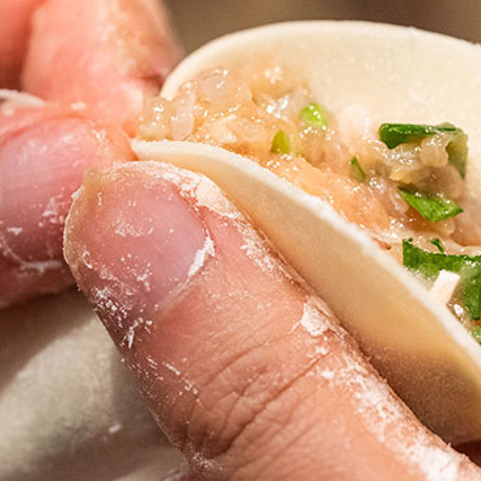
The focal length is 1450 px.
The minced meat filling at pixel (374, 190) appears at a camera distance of 17.0 centimetres.
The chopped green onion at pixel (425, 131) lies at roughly 17.1 centimetres from the camera.
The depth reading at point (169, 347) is 15.6 centimetres.
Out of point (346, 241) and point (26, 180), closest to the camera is point (346, 241).
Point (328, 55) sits 18.1 centimetres from the camera.
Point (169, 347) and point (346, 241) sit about 2.4 centimetres from each other.
